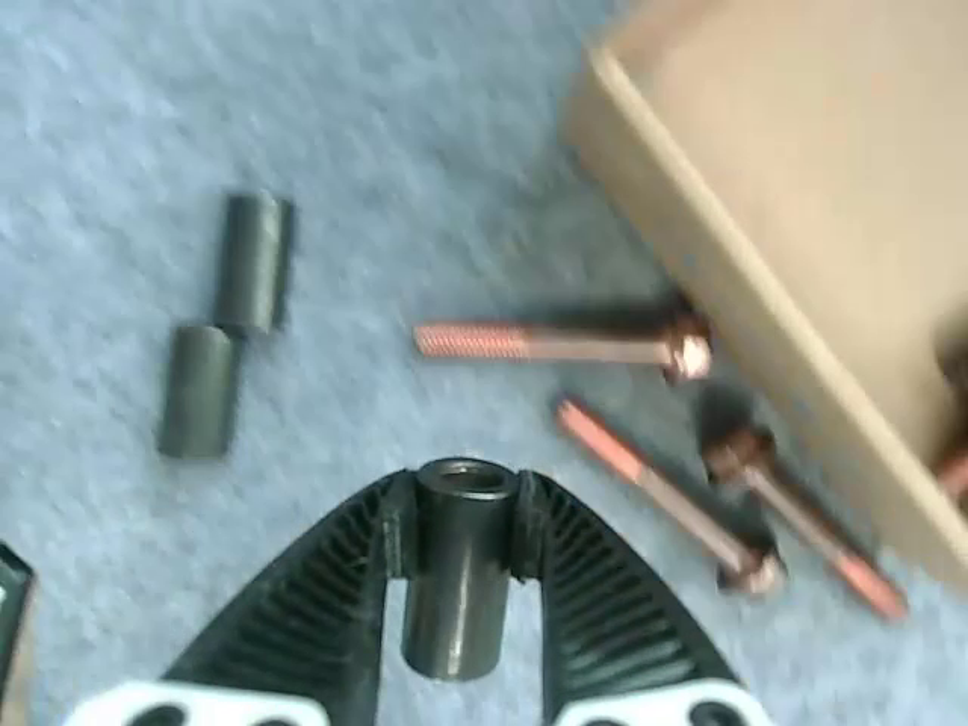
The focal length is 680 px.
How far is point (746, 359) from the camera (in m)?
0.173
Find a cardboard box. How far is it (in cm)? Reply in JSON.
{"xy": [778, 139], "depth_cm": 17.4}
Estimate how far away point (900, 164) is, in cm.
17.5
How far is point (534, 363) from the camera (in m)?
0.182
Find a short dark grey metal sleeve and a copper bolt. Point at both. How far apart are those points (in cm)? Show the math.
Short dark grey metal sleeve: pixel (465, 495), depth ≈ 11.3 cm
Copper bolt: pixel (750, 570), depth ≈ 17.5 cm
Difference in the image plane ≈ 7.6 cm
Depth difference = 17.5 - 11.3 = 6.2 cm
Straight-line distance = √(difference in the image plane² + depth difference²) = √(7.6² + 6.2²) = 9.8 cm
